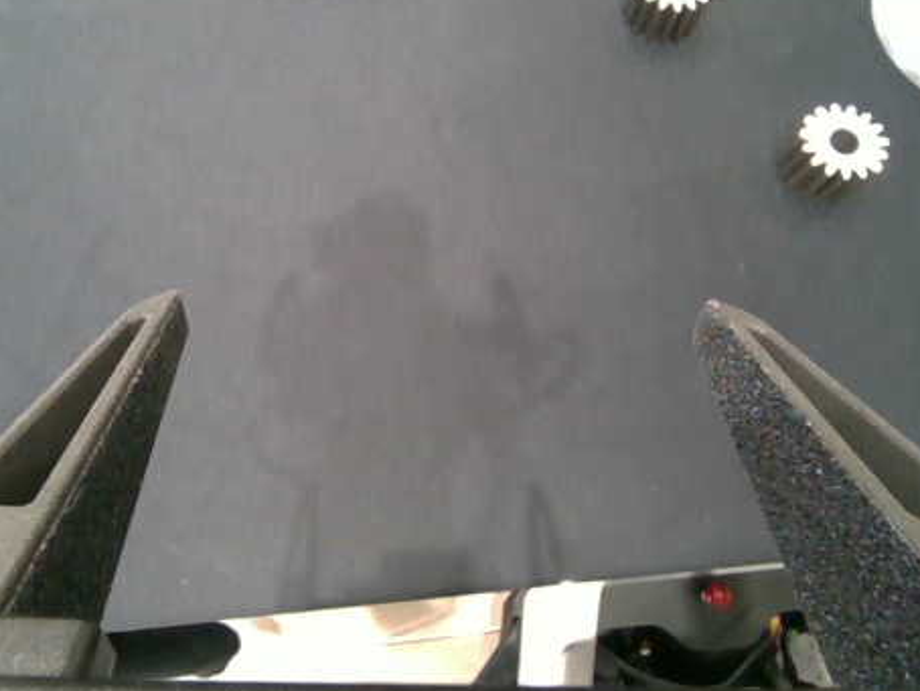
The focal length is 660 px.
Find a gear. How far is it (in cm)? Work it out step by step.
Location: (667, 11)
Endpoints: (623, 6), (706, 6)
Size in pixels = 706 − 623 = 83 px
Physical size ≈ 4.4 cm
Distance from the camera = focal length × physical size / size in pixels = 660 × 4.4 / 83 = 35.0 cm
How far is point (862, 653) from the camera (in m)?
0.08
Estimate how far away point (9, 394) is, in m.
0.34
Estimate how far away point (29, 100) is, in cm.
38.7
